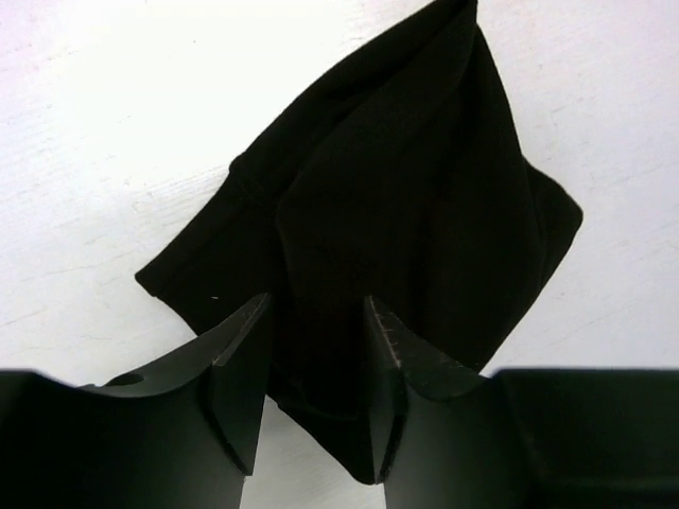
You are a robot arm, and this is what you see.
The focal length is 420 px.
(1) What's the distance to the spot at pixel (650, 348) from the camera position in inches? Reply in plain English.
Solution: Depth: 10 inches.
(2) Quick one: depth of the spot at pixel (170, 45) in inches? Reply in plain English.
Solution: It's about 7 inches away.
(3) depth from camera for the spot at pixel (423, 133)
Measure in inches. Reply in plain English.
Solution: Looks like 7 inches.
